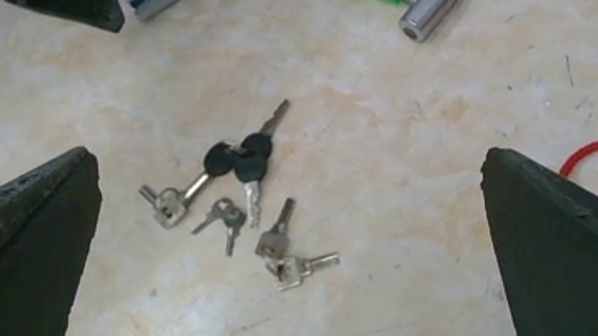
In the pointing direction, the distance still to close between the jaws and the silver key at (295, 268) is 8.1 cm.
